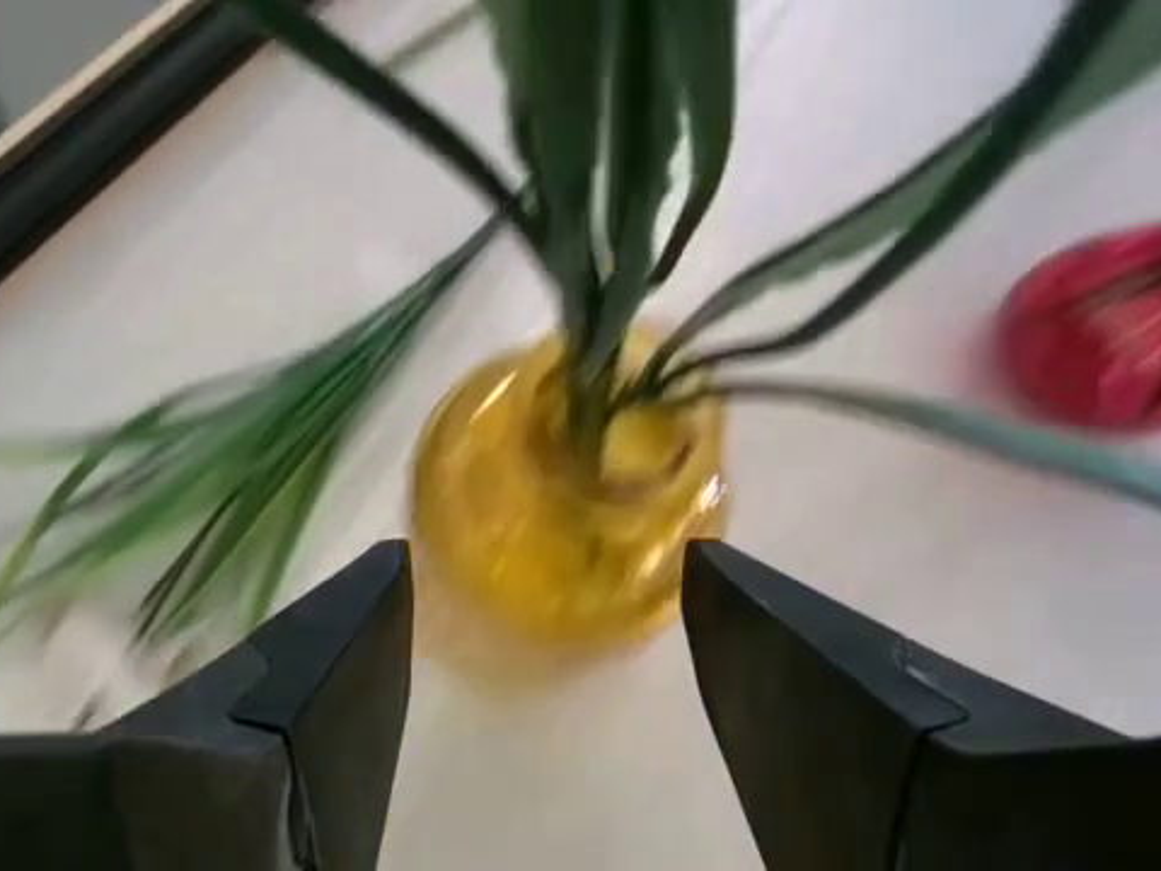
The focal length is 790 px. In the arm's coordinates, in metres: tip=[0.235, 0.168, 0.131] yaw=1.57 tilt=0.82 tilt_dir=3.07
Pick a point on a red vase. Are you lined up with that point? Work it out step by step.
Red vase: at (1111, 306)
Where the gripper would land if lowered straight down: (480, 713)
Gap right in the picture ~ 0.196 m
Gap up in the picture ~ 0.117 m
Picture right, in the arm's axes = (cos(yaw), sin(yaw)) = (cos(1.57), sin(1.57)) = (0.001, 1.000)
Picture up, in the arm's axes = (-sin(yaw), cos(yaw)) = (-1.000, 0.001)
Move = gap right * picture right + gap up * picture up = 0.196 * (0.001, 1.000) + 0.117 * (-1.000, 0.001) = (-0.117, 0.196) m
New position = tip + move = (0.235, 0.168) + (-0.117, 0.196) = (0.118, 0.364) m
Length of the move = sqrt((-0.117)**2 + 0.196**2) = 0.228 m
Lined up (within 0.02 m)? 0.228 >= 0.02, so no
